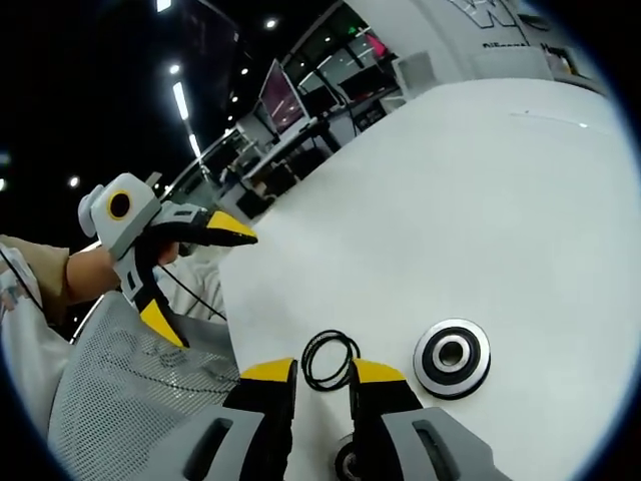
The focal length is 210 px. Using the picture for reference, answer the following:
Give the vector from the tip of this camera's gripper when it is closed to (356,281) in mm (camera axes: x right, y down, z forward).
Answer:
(25, -38, 60)

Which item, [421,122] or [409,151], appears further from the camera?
[421,122]

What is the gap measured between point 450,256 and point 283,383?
14.3 centimetres

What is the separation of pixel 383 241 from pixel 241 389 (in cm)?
17.3

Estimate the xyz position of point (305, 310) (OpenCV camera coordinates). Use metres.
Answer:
(-0.016, 0.053, 0.197)

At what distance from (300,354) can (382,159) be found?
33.1cm

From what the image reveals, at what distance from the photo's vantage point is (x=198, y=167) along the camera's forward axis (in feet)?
12.680

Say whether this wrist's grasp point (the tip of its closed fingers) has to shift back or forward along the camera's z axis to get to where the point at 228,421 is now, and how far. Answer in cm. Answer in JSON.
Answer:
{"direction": "back", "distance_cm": 7.7}

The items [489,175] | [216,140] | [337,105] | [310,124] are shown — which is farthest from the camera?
[216,140]

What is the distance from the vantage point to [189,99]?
6.844 feet

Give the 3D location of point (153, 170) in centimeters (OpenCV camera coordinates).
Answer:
(-328.7, -162.7, 290.2)

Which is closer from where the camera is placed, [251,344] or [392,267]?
[392,267]

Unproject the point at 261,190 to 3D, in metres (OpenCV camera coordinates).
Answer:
(-1.044, -1.089, 3.413)

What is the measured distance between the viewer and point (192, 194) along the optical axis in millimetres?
3997

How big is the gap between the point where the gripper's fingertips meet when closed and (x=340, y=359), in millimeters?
22

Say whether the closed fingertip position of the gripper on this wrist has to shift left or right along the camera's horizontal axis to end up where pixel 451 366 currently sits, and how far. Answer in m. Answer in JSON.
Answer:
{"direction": "right", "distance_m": 0.058}

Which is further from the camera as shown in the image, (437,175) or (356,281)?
(437,175)

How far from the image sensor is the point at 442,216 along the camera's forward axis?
0.568 feet

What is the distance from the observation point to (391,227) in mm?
206

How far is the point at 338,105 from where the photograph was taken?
6.889 feet

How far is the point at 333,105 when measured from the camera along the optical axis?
2.044m

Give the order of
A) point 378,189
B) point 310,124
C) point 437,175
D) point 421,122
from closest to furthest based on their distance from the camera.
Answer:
point 437,175, point 378,189, point 421,122, point 310,124

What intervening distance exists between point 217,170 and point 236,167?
325mm

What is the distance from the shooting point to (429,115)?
385 millimetres

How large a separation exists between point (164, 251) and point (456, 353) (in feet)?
0.916

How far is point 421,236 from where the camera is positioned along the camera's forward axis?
174 millimetres

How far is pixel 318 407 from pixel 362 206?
0.229m
